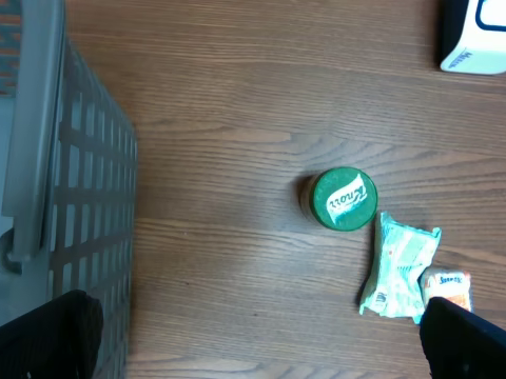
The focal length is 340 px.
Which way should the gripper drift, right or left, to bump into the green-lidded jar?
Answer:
right
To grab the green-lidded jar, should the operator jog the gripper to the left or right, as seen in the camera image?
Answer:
right
